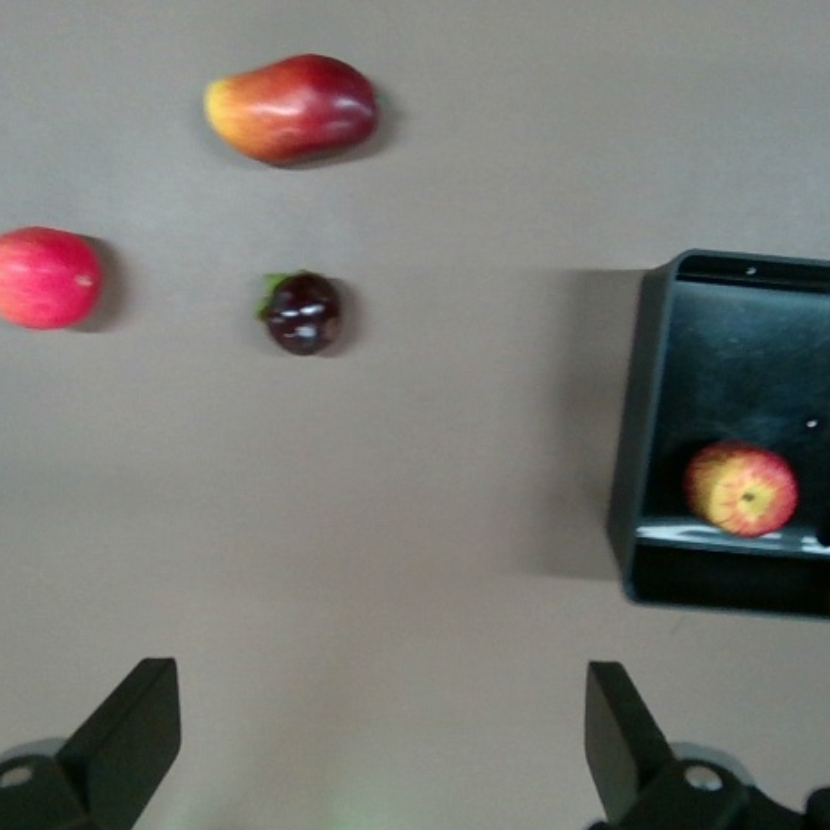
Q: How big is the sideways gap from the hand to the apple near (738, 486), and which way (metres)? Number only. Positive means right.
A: +0.234
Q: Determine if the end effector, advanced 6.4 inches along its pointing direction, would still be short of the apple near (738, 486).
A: Yes
